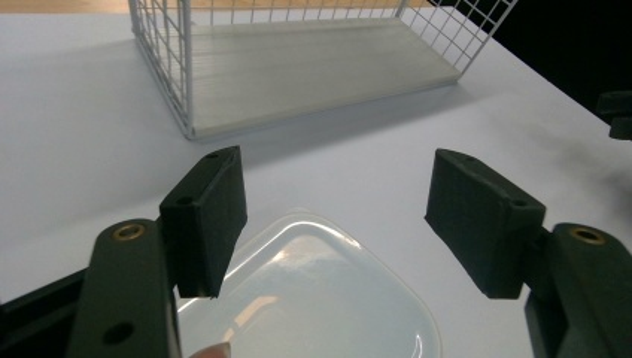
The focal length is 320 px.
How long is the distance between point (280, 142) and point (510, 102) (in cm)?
38.7

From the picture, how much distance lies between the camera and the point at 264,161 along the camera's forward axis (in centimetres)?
28.2

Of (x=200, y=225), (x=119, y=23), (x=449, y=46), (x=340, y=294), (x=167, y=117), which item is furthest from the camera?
(x=449, y=46)

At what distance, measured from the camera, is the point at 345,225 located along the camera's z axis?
265mm

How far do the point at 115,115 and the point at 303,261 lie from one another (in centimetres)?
19.7

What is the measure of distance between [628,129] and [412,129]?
212 mm

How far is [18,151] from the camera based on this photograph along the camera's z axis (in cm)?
22.4

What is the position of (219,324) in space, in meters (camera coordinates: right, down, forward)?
(-0.057, 0.088, 0.195)

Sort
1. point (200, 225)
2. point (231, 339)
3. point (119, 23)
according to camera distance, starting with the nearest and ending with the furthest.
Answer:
point (200, 225) < point (231, 339) < point (119, 23)

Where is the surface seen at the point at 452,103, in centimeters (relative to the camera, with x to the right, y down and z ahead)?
(18.6, -10.1, 43.4)

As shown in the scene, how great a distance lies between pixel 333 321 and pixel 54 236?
18.3 centimetres

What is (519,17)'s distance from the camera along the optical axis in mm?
842

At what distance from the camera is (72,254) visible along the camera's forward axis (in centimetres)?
19.4

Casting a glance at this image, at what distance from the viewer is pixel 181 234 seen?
7.5 centimetres

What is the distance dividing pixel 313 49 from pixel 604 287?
38.9 centimetres

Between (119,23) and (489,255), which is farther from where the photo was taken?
(119,23)

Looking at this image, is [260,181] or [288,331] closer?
[288,331]

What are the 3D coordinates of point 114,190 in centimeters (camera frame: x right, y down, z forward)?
(-14.2, 0.8, 22.7)

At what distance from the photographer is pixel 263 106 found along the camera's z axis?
30.8cm

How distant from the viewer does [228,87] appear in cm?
31.2

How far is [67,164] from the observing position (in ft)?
0.75

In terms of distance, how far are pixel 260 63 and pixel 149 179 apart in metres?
0.18

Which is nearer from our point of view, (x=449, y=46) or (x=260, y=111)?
(x=260, y=111)
